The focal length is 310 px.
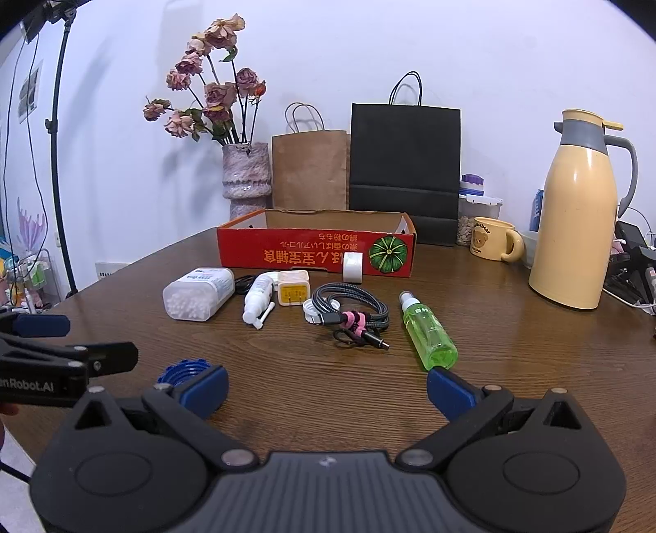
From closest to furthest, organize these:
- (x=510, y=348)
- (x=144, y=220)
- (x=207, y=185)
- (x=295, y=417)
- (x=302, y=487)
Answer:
1. (x=302, y=487)
2. (x=295, y=417)
3. (x=510, y=348)
4. (x=207, y=185)
5. (x=144, y=220)

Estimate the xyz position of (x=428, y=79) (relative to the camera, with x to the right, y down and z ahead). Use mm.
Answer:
(257, -567, 620)

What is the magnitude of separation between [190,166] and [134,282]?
0.572m

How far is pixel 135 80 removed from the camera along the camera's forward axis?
754 mm

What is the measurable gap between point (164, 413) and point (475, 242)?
662 millimetres

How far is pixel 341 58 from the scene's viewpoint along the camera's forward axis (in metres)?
0.640

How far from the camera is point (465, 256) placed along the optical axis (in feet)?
1.958

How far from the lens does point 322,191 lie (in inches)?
29.04

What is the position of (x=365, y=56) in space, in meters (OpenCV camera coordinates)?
(0.094, -0.639, 0.626)

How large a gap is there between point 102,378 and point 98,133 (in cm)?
125.5

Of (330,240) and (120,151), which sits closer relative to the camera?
(330,240)

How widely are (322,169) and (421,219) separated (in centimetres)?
27.8

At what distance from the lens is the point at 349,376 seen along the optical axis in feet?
0.841

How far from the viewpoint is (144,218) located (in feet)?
3.207

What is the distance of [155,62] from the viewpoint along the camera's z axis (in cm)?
71.6

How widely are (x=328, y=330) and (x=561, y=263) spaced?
0.368 metres

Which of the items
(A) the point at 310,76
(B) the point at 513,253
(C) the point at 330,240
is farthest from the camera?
(A) the point at 310,76

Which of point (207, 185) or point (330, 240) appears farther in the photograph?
point (207, 185)

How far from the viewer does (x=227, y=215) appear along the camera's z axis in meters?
0.900

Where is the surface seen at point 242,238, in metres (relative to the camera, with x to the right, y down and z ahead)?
(-0.147, -0.096, 0.491)

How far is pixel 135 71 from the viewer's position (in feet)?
2.418

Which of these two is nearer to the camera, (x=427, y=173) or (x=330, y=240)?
(x=330, y=240)

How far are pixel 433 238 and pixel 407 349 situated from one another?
455 millimetres
